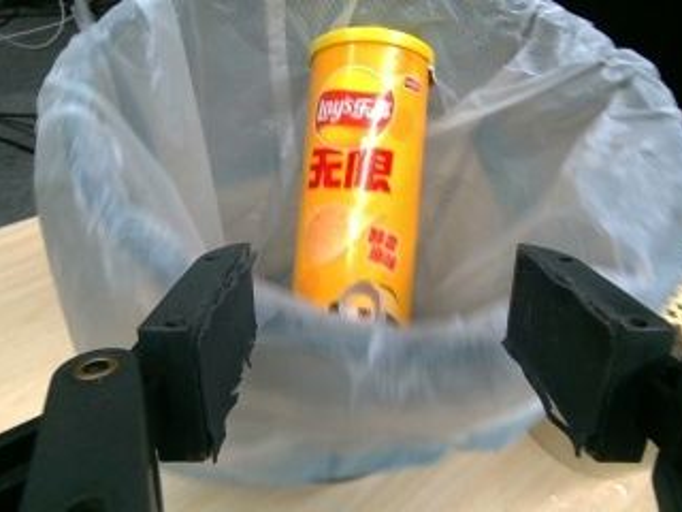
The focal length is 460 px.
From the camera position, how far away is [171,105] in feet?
0.692

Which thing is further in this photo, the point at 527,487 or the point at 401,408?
the point at 527,487

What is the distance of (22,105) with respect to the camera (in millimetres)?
1476

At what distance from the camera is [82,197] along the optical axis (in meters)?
0.134

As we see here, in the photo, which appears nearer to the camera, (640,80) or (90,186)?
(90,186)

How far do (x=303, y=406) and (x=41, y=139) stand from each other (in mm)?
119

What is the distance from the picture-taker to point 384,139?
230mm

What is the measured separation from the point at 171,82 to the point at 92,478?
19.7 cm

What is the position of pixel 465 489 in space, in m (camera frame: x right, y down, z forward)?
(0.095, 0.177, 0.348)

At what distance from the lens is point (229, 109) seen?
26.3 cm

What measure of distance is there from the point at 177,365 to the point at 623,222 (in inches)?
6.33

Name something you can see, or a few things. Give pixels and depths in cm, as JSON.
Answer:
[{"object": "can", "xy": [363, 171], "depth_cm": 23.0}]

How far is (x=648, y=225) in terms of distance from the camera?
6.37 inches

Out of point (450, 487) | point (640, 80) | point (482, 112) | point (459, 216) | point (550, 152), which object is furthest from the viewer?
point (450, 487)

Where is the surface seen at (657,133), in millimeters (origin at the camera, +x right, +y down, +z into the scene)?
(128, -50, 185)

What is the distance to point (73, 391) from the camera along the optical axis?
0.062 metres

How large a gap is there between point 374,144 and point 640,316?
17.3 centimetres

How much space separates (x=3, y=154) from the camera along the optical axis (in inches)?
52.80
